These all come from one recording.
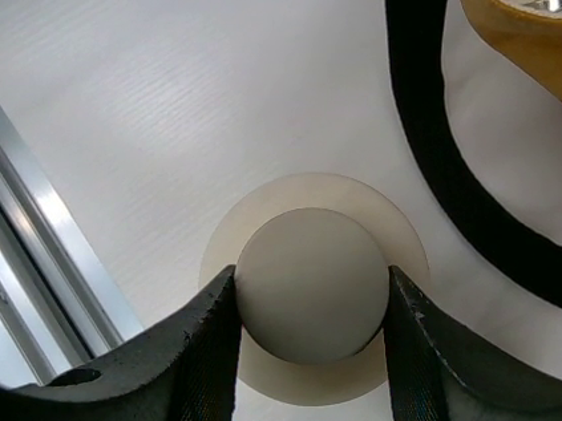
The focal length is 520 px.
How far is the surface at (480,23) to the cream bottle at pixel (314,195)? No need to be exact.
7 cm

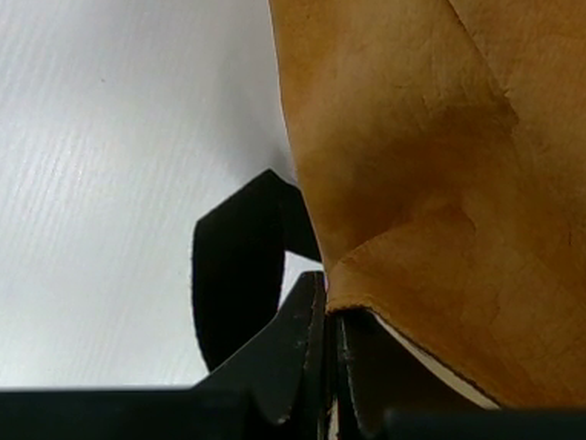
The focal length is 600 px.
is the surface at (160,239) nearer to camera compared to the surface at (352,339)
No

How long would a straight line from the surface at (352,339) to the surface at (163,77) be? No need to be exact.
21 cm

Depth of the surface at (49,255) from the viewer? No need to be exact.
31 cm

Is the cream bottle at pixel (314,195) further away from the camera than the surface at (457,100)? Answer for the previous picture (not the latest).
No

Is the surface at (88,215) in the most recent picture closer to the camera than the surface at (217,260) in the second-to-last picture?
No

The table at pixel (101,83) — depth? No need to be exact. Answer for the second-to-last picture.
31 cm

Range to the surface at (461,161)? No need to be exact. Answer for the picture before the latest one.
27 cm

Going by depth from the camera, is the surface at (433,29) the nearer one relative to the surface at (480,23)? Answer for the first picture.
No

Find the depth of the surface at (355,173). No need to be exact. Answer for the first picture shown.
29 cm

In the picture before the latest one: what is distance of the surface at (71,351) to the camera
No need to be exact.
29 cm

